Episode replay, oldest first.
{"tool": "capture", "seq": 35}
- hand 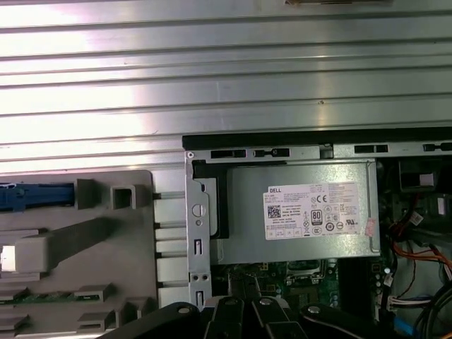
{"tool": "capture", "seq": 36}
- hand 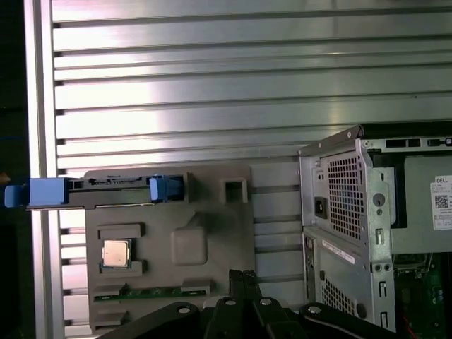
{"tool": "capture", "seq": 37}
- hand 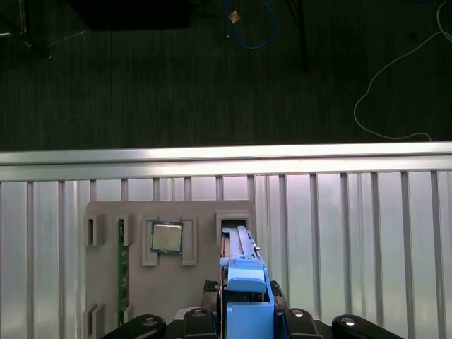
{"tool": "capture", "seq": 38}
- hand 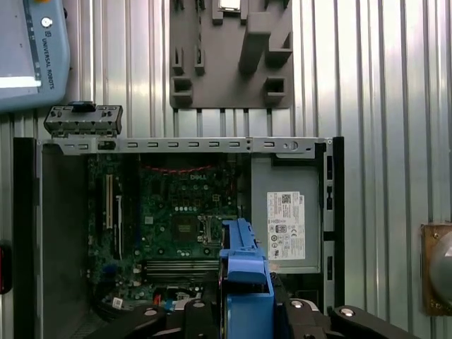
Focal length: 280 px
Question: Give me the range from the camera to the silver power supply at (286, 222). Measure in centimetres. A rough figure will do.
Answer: 32 cm.

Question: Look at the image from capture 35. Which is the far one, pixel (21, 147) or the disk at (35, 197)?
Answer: Pixel (21, 147).

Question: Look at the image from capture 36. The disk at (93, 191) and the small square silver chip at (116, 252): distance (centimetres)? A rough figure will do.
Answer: 16 cm.

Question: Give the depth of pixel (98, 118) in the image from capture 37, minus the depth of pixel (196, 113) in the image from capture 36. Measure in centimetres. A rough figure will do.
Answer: 78 cm.

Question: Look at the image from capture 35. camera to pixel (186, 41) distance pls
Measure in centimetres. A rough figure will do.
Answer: 38 cm.

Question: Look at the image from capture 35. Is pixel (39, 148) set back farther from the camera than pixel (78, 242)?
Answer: Yep.

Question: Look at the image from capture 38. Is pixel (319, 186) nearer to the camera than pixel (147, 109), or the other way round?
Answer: Pixel (319, 186).

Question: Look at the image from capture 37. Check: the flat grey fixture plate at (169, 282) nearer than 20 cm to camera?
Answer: Nope.

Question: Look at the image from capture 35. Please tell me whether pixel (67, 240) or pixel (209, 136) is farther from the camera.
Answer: Pixel (67, 240).

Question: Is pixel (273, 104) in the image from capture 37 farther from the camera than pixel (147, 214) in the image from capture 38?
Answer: Yep.

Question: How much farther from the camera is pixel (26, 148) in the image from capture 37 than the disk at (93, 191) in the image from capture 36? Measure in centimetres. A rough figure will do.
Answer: 93 cm.

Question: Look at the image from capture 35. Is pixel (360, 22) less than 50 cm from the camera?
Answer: Yep.

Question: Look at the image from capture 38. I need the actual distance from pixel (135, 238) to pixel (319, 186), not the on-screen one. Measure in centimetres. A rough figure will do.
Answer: 29 cm.

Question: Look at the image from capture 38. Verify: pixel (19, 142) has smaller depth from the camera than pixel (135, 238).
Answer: Yep.

